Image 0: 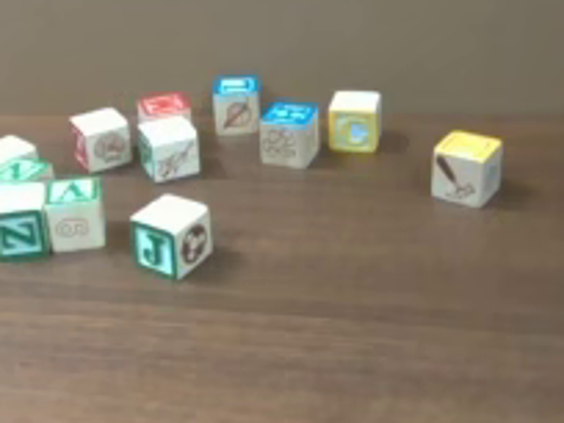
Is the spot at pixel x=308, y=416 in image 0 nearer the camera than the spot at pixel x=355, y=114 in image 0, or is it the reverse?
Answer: Should be the spot at pixel x=308, y=416 in image 0.
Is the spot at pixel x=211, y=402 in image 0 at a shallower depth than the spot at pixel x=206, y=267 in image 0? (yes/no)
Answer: Yes
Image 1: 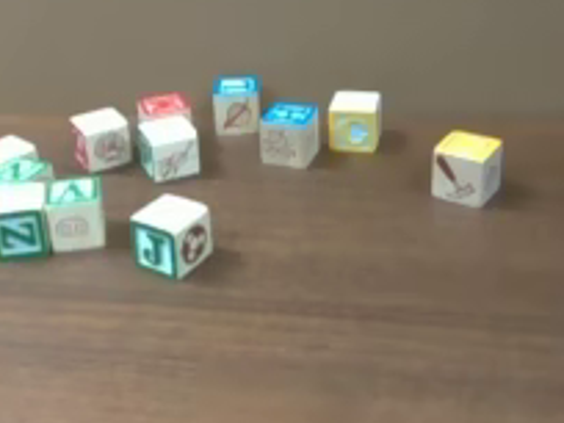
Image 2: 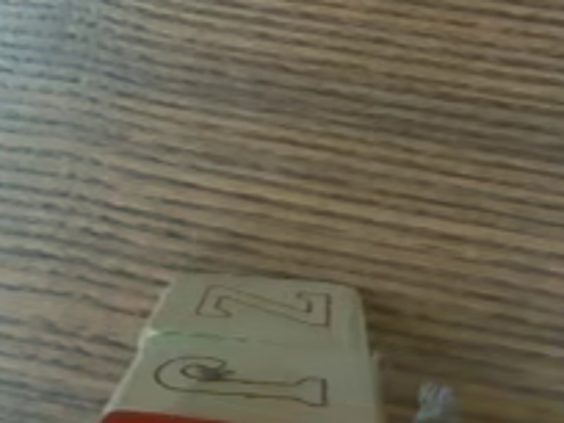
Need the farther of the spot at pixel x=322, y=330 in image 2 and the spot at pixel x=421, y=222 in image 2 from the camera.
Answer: That would be the spot at pixel x=421, y=222 in image 2.
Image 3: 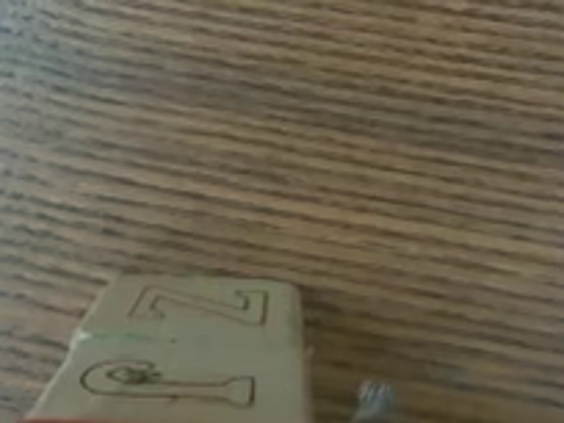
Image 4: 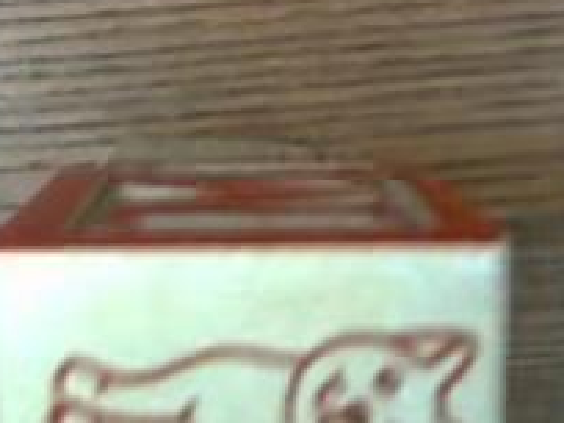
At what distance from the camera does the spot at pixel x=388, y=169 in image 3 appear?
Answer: Somewhere near 143 mm.
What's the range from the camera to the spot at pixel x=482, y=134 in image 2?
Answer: Maybe 145 mm.
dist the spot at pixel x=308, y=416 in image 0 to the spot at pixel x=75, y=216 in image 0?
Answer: 180 mm or so.
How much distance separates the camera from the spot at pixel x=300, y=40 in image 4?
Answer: Roughly 139 mm.
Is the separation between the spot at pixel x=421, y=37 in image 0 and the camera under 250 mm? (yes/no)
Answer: No
